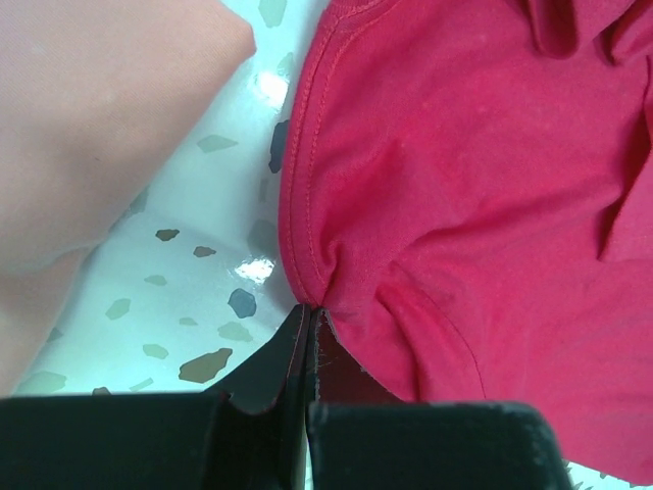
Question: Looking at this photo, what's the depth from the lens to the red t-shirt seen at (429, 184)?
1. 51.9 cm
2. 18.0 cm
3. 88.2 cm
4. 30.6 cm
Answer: 2. 18.0 cm

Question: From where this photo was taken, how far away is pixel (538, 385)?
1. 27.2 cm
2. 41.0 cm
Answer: 1. 27.2 cm

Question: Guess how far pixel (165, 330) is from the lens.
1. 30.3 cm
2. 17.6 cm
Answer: 2. 17.6 cm

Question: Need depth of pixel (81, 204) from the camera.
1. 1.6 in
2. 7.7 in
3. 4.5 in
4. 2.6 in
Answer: 3. 4.5 in

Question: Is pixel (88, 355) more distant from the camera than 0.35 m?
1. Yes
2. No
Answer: 2. No

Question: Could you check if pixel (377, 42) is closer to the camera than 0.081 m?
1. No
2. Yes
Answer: 1. No

